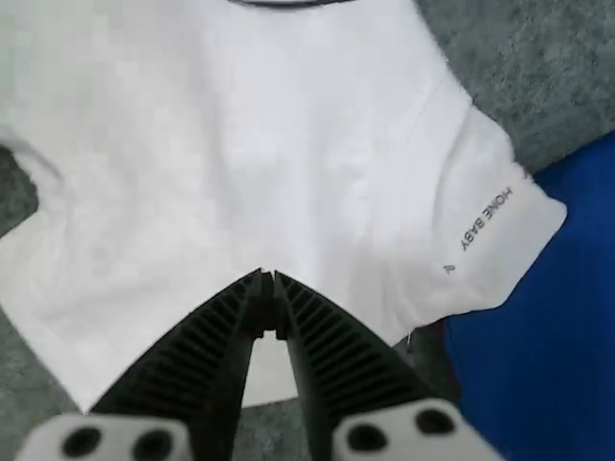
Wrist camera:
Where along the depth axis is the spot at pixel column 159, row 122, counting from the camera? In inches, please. 6.6 in.
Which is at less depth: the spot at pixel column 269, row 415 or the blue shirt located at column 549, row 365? The blue shirt located at column 549, row 365.
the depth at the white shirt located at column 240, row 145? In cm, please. 17.3 cm.
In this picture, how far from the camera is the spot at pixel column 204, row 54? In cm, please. 16.2 cm.
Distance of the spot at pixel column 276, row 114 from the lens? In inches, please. 6.8 in.
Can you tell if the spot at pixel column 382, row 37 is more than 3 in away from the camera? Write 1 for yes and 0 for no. 1
